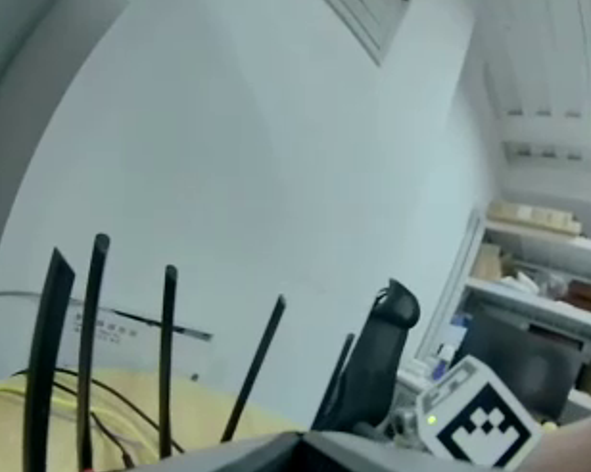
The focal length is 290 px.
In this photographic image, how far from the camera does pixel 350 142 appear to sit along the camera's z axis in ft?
2.314

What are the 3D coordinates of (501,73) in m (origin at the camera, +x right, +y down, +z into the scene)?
(1.447, -1.207, 1.755)

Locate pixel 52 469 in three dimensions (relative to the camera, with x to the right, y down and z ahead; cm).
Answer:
(-22.0, 19.9, 15.7)

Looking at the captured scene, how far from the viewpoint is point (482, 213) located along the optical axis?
178.1 cm

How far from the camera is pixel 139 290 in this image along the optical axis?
451mm

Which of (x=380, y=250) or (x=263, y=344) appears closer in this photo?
(x=263, y=344)

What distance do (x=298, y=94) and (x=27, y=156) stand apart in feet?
1.630

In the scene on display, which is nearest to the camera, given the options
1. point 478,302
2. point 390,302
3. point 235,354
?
point 235,354

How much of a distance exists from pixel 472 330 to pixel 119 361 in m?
1.592

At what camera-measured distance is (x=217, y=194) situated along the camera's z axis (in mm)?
521

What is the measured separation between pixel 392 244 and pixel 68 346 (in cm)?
85.9

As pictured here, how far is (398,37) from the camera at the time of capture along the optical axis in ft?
2.503

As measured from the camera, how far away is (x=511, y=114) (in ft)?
6.642

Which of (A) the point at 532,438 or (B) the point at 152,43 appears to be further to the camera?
(B) the point at 152,43

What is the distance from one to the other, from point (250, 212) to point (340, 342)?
0.490 meters

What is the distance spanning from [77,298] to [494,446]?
0.537 metres

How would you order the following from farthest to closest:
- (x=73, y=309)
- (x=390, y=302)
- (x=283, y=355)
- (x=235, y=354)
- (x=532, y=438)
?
(x=390, y=302) > (x=283, y=355) > (x=235, y=354) > (x=73, y=309) > (x=532, y=438)

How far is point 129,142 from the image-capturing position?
41.6 cm

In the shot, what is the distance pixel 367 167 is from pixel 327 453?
748 millimetres

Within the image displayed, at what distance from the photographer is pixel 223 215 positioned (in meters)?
0.533

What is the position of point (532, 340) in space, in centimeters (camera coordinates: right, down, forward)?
(118.0, 46.5, 114.3)

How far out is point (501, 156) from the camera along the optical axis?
7.134 feet

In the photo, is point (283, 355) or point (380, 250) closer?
point (283, 355)
